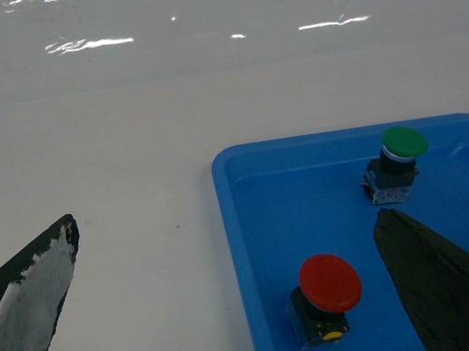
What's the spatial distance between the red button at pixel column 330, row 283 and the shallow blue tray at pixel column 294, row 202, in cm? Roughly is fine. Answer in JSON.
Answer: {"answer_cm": 15}
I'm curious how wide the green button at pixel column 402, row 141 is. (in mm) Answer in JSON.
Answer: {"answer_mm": 38}
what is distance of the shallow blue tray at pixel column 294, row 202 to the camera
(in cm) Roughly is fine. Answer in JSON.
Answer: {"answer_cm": 37}
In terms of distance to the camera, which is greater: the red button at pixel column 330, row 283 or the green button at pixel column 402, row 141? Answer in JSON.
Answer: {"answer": "green button"}
